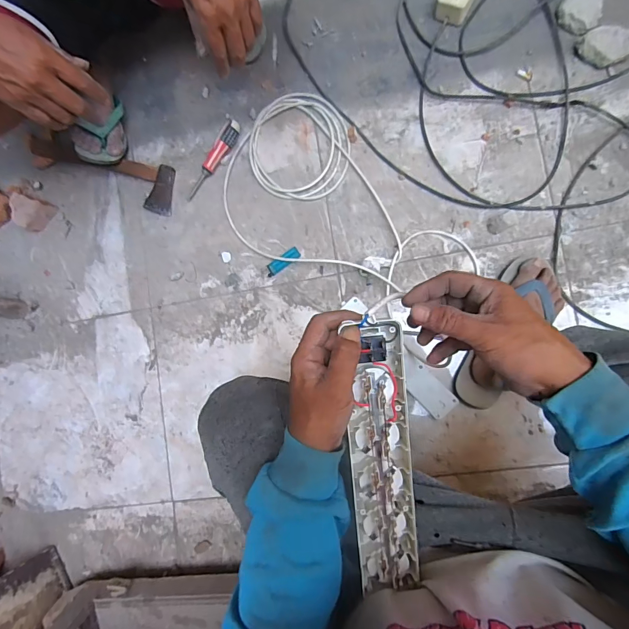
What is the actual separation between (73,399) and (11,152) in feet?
1.894

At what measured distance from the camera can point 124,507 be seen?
0.755 metres

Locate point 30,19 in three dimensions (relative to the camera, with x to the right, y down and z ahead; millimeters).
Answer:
(-430, -444, 598)

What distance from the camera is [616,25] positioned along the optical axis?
0.701 meters

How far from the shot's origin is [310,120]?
793 mm

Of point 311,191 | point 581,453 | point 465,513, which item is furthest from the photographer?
point 311,191

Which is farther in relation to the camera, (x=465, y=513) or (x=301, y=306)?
(x=301, y=306)

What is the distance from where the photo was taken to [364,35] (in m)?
0.790

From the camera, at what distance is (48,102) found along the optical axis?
479mm

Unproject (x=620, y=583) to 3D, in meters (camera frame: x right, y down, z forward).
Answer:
(0.289, 0.255, 0.354)

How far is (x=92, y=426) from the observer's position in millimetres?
782

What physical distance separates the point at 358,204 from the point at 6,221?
77.0 cm

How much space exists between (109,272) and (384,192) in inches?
23.23

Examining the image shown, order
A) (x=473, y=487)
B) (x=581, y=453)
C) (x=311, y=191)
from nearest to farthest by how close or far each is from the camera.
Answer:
1. (x=581, y=453)
2. (x=473, y=487)
3. (x=311, y=191)

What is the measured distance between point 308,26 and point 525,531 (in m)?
0.935

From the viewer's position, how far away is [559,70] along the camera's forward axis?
0.731 meters

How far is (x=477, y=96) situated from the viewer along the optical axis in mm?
755

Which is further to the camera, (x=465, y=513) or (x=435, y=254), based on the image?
(x=435, y=254)

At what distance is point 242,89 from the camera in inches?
32.12

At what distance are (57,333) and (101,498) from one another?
0.362 metres

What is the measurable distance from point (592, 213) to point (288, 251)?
546 millimetres

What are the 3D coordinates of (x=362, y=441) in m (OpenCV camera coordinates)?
(0.044, 0.119, 0.350)

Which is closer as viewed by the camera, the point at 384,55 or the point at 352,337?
the point at 352,337
